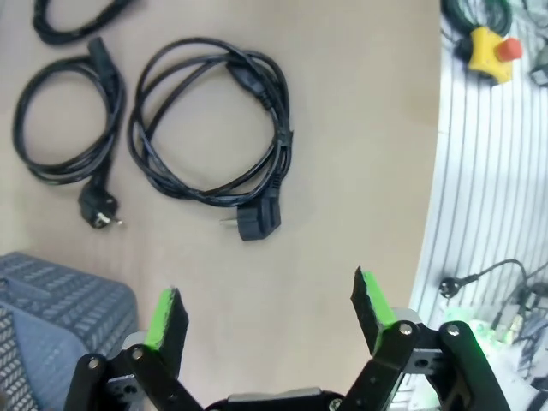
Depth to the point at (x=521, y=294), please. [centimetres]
44.6
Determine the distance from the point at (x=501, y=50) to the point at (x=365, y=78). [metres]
0.299
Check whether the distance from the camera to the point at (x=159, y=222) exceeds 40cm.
No.
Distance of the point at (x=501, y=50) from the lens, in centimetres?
35.0
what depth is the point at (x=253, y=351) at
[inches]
12.5
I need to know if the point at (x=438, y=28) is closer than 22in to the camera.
Yes.
